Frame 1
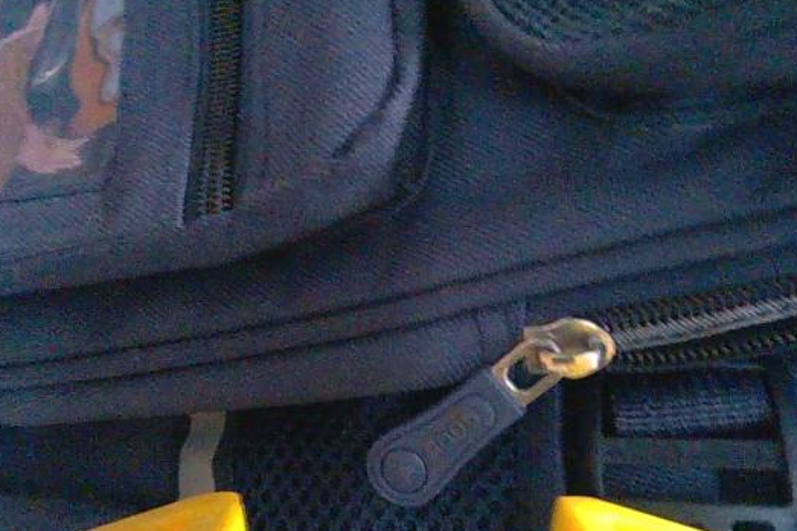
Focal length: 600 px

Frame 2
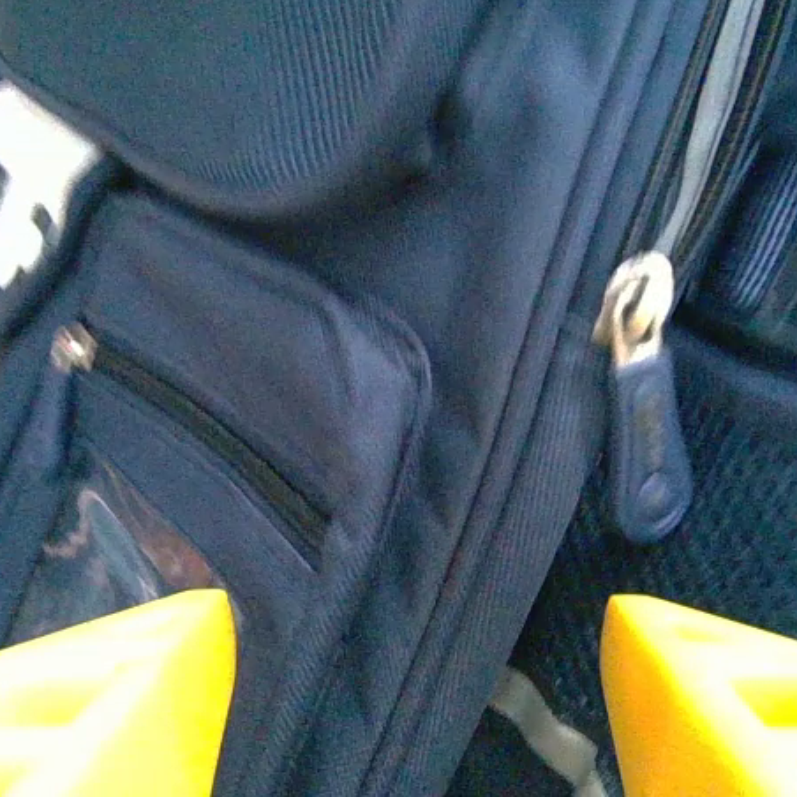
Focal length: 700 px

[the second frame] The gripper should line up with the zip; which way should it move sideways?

Left

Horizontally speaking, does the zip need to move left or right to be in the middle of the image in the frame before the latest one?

Left

